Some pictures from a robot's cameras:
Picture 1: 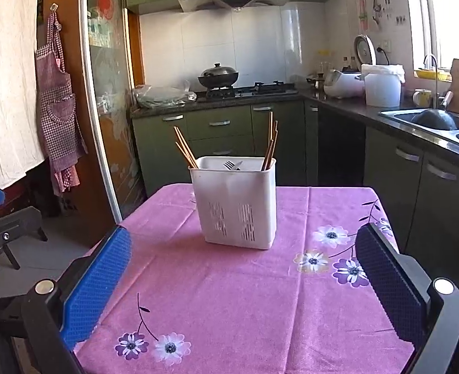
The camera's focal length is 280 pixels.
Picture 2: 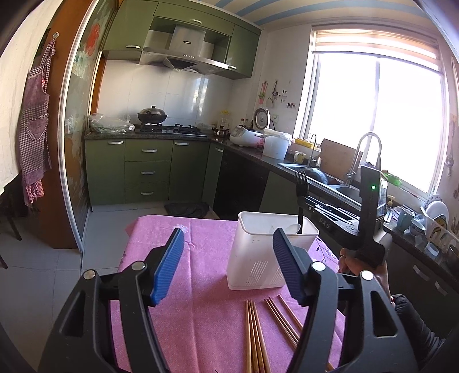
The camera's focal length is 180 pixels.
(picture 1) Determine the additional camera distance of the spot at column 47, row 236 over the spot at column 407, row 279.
1808 millimeters
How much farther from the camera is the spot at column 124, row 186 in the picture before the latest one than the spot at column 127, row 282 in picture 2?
1689 millimeters
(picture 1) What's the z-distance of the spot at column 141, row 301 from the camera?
402 millimeters
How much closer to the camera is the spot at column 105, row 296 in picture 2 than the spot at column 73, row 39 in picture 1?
1097 millimeters
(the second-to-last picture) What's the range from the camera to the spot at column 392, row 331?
283 millimeters
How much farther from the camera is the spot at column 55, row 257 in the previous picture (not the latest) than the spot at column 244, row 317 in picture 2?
1375 millimeters
